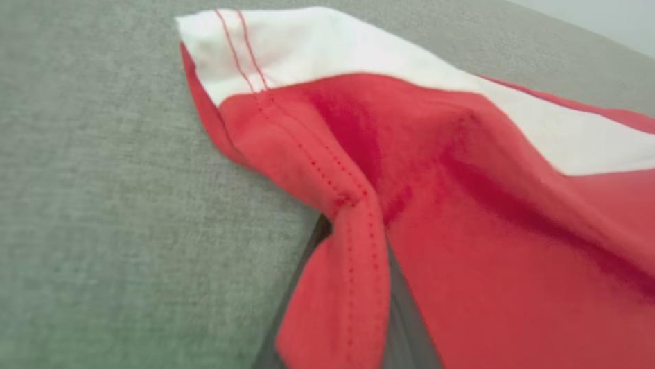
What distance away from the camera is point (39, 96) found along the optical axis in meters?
0.098

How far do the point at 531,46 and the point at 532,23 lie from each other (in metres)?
0.037

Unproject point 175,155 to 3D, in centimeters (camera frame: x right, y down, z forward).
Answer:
(-4.5, -0.9, 10.1)

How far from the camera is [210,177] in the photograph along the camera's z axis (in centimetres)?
10.1

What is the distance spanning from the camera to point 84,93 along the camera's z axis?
103mm

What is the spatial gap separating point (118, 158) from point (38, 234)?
0.088 ft

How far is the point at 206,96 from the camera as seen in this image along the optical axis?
0.354 feet

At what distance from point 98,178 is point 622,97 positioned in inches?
12.45

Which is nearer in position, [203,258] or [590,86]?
[203,258]

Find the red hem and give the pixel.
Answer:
(341, 285)

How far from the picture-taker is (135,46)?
11.7 centimetres

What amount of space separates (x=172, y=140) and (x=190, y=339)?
58mm

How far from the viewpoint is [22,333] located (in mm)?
72

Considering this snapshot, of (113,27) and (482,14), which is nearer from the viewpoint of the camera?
(113,27)

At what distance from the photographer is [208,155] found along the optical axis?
4.11 inches

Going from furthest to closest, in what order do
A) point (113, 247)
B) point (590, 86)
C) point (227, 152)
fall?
point (590, 86)
point (227, 152)
point (113, 247)

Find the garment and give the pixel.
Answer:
(555, 250)

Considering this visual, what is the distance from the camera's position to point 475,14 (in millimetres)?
221

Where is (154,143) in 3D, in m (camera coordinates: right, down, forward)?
(-0.051, -0.012, 0.101)
